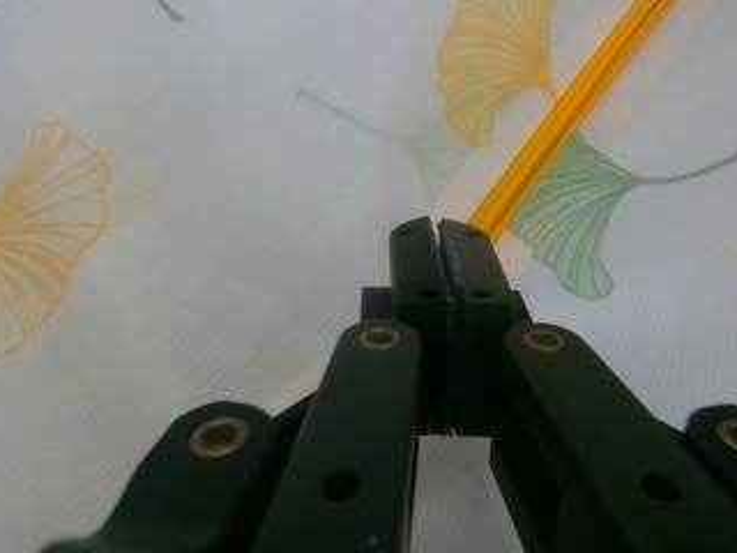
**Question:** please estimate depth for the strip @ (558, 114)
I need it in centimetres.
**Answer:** Around 12.8 centimeters

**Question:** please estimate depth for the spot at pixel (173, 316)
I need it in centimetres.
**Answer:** Around 11.1 centimeters

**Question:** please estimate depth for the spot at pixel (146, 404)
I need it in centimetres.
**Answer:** Around 10.6 centimeters

